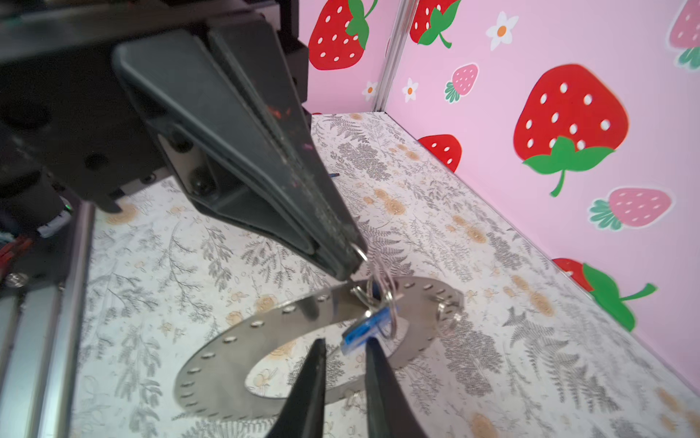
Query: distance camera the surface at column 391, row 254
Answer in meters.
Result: 0.414
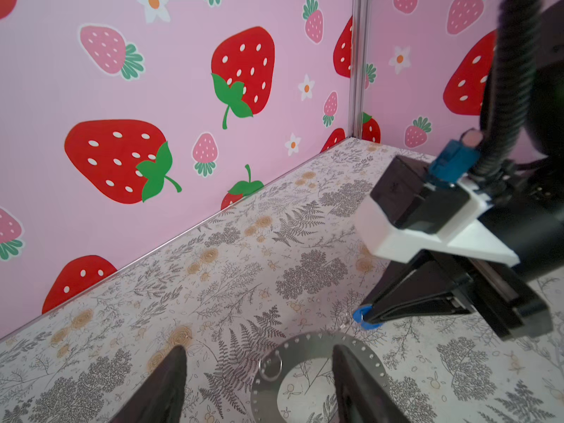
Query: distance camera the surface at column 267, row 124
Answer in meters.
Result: 0.656
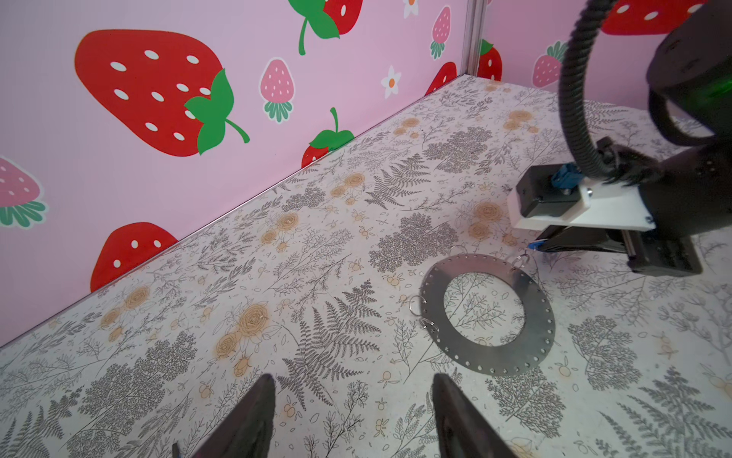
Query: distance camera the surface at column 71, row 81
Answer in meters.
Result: 0.329
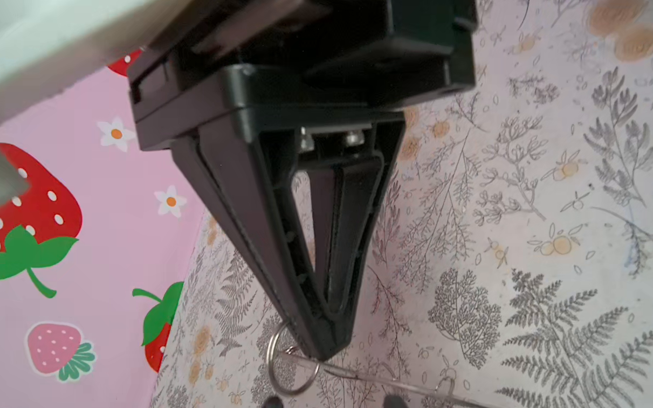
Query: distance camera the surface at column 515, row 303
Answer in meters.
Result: 0.262
